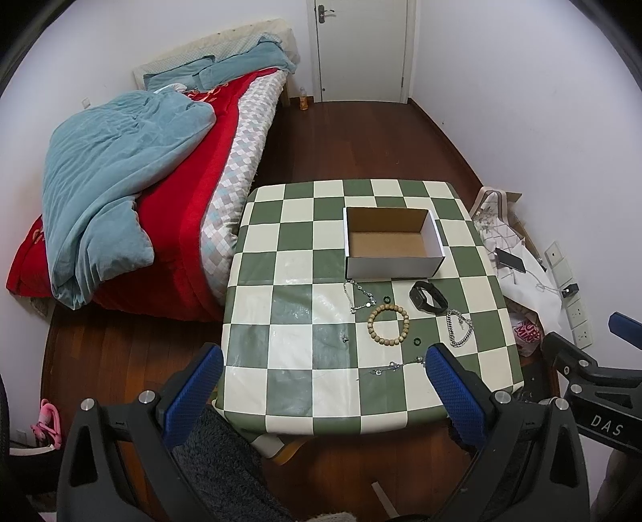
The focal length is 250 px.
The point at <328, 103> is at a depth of 199 cm.
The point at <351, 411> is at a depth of 34 cm.
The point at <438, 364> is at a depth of 9 cm.
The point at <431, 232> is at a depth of 46 cm.
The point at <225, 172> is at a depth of 65 cm.
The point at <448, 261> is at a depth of 48 cm.
